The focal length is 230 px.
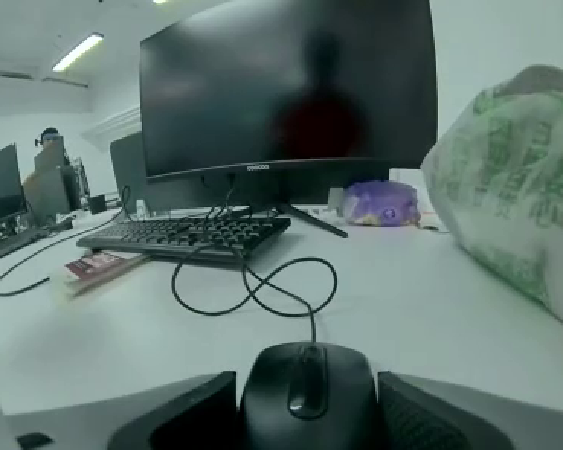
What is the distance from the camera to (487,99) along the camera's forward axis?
14.9cm

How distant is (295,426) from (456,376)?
0.350 ft

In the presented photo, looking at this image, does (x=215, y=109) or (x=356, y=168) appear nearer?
(x=356, y=168)

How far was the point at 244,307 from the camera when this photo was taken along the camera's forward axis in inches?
7.82

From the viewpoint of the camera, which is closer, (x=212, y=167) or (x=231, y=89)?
(x=231, y=89)

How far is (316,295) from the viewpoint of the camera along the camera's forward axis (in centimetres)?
20.7

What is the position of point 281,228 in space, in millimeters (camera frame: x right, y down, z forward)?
(0, 4, 340)

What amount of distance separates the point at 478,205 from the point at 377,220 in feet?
0.786

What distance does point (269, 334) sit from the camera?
0.160 metres

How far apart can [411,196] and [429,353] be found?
0.363 metres

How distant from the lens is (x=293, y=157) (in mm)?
419

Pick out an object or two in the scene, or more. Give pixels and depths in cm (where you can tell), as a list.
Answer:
- keyboard [189, 232]: 33.6 cm
- dark monitor [290, 75]: 38.1 cm
- mouse cable [257, 281]

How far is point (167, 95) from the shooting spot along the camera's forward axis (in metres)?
0.472

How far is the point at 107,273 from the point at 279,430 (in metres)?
0.315

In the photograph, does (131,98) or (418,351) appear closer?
(418,351)

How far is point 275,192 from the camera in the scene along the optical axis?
0.566 m

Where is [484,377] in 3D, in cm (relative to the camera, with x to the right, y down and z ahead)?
(12.5, 9.1, 9.0)

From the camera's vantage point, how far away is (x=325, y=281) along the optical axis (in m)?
0.231
